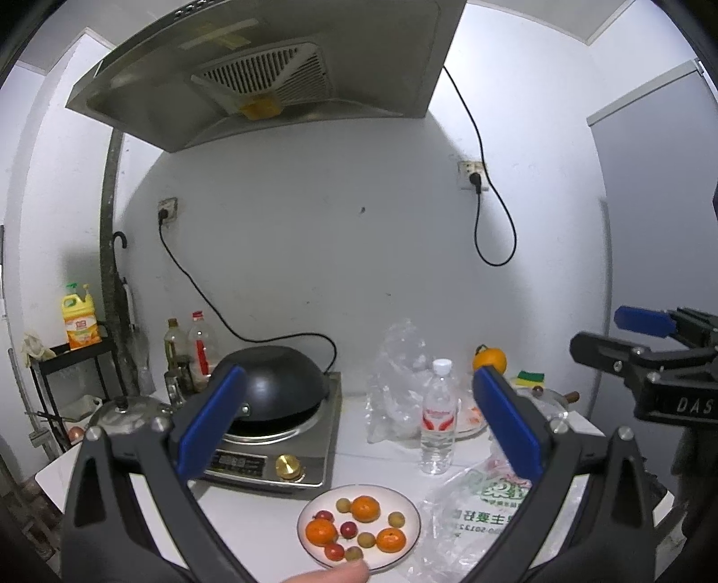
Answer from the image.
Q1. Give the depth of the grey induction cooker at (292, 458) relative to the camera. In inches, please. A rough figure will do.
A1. 14 in, roughly.

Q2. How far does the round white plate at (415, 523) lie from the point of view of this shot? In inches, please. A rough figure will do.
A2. 11 in or so.

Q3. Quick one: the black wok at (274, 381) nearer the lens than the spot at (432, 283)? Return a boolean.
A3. True

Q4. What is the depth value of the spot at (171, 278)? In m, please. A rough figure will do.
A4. 0.79 m or so.

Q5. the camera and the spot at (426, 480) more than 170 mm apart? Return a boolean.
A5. True

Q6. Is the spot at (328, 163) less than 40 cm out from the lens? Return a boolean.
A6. False

